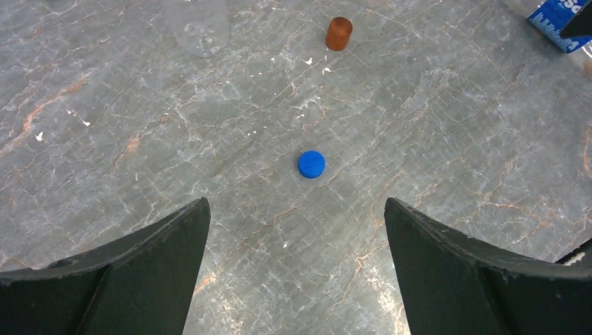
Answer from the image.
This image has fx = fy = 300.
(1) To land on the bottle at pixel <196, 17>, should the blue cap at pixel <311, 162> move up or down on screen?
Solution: up
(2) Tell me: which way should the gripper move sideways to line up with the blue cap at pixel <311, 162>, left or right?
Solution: right
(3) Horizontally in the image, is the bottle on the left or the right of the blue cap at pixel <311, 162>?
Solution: left
